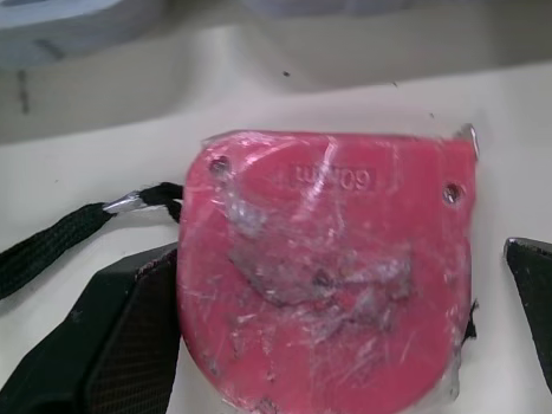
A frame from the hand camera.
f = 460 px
[request] Please give distance of the red tape measure @ x=328, y=271 from pixel x=335, y=75. Use mm. Format: JSON
[reply] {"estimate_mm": 50}
[request] distance from camera to the red tape measure @ x=328, y=271 in mm? Format: JSON
[reply] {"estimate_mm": 82}
[request] From where the camera stands, is pixel x=290, y=44 or pixel x=309, y=387 closer? Format: JSON
[reply] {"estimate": "pixel x=309, y=387"}
[request] I'm trying to tell which is farther from the camera, pixel x=52, y=153 or pixel x=296, y=403. Format: JSON
[reply] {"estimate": "pixel x=52, y=153"}
[request] i need the depth for pixel x=292, y=240
Use mm. Format: JSON
[reply] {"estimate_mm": 83}
[request] Estimate the distance from the camera to pixel x=335, y=75. Use mm. Format: JSON
[reply] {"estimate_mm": 108}
[request] Estimate how far pixel x=292, y=240 lies from pixel x=254, y=188 in the physical scene. Use mm. Format: JSON
[reply] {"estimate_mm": 12}
